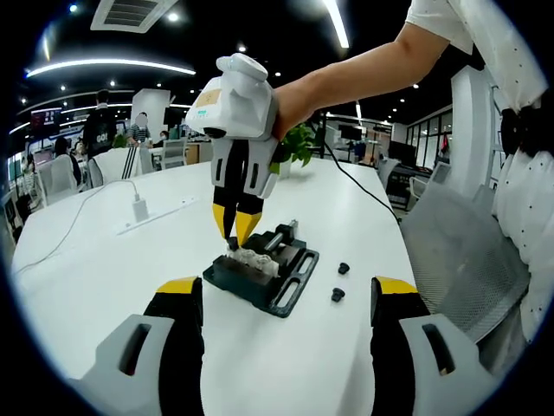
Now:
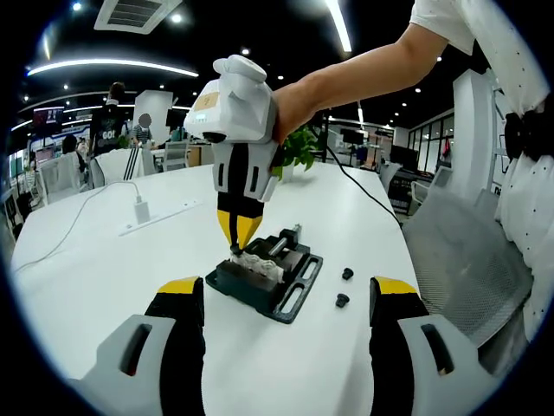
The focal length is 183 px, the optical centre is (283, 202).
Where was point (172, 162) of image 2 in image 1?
[170, 160]
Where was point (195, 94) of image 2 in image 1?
[192, 92]
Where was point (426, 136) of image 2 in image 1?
[424, 132]
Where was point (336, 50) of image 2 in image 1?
[334, 49]
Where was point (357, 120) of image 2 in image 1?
[356, 116]
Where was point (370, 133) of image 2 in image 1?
[369, 129]
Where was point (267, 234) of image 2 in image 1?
[264, 229]
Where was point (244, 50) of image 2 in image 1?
[241, 48]
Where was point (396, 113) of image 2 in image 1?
[394, 109]
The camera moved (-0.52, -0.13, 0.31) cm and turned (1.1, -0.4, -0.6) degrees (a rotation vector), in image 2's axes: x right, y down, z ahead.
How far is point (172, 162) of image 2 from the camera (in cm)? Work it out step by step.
Match in image 1: (170, 160)
Lens distortion: too large to triangulate
Depth: about 281.9 cm
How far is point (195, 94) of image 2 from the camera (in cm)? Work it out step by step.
Match in image 1: (192, 92)
Lens distortion: too large to triangulate
Depth: about 515.1 cm
